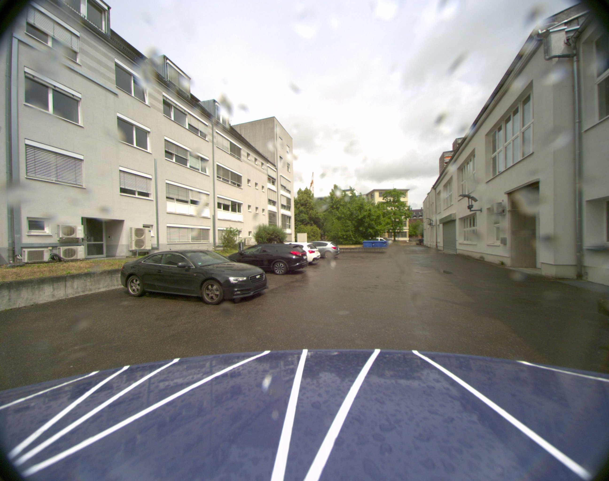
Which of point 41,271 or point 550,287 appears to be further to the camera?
point 41,271

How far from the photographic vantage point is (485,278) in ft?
25.9

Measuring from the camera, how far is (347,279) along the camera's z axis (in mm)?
8561

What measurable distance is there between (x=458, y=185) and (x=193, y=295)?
70.5ft

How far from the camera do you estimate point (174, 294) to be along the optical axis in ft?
18.3

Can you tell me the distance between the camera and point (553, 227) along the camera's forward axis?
712 centimetres

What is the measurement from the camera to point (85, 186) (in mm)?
10735

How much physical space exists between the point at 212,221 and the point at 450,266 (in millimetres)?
18136

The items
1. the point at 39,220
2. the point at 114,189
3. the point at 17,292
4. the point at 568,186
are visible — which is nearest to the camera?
the point at 17,292

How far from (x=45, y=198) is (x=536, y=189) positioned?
20.5m

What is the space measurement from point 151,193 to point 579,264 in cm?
2043

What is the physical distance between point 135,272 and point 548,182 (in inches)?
532

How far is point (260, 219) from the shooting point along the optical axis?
89.8 ft

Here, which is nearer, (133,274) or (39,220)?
(133,274)

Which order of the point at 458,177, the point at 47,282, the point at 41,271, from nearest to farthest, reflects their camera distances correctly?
the point at 47,282, the point at 41,271, the point at 458,177

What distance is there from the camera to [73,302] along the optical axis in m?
6.18

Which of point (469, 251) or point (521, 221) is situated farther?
point (469, 251)

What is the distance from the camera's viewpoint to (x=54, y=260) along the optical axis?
9581 millimetres

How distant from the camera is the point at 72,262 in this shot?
32.3 feet

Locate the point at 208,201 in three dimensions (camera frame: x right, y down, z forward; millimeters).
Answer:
(-8576, -3676, 18812)

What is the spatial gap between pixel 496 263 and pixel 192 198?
20.6 metres

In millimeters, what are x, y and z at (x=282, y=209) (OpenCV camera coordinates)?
(-3720, -5373, 34104)

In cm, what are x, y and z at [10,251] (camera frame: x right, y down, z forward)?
(-1162, 33, 842)
